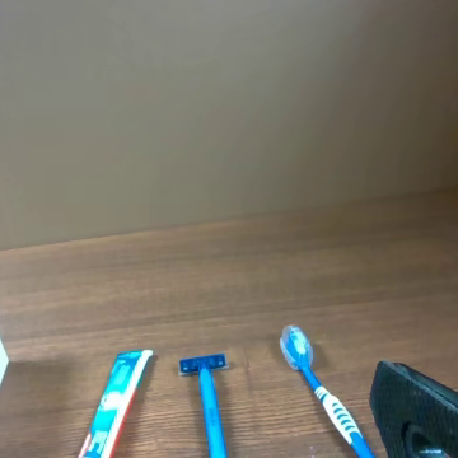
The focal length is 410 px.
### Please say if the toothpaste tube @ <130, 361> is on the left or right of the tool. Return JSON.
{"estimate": "left"}

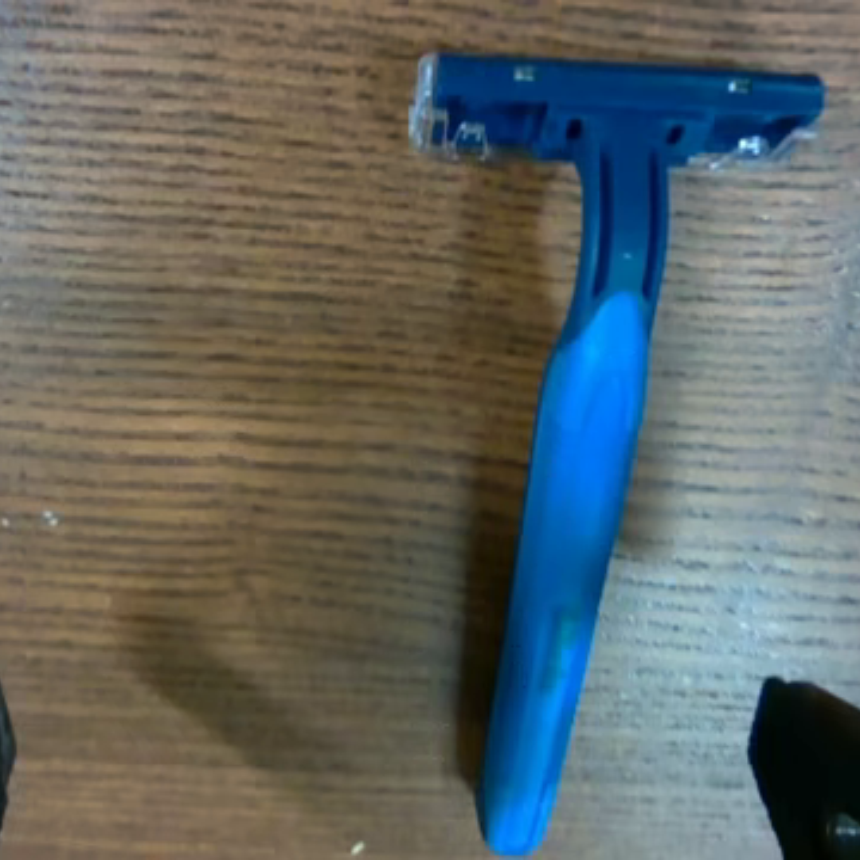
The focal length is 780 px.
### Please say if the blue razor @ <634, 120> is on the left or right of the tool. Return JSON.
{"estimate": "right"}

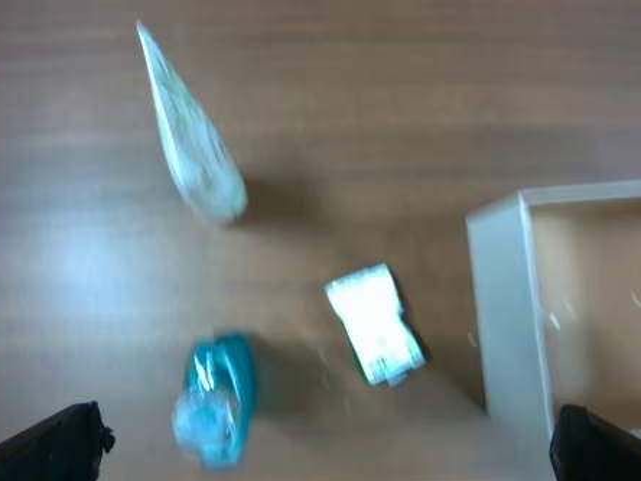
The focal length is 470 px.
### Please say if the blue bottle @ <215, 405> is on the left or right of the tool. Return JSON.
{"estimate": "left"}

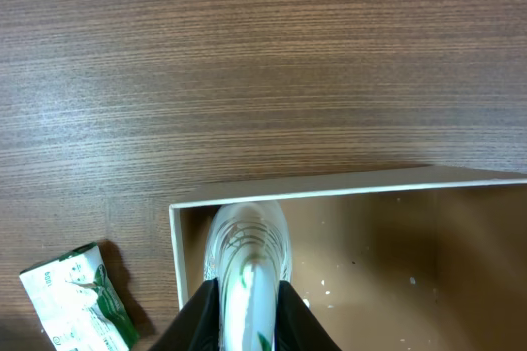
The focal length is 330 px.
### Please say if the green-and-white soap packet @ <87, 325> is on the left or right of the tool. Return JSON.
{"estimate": "left"}

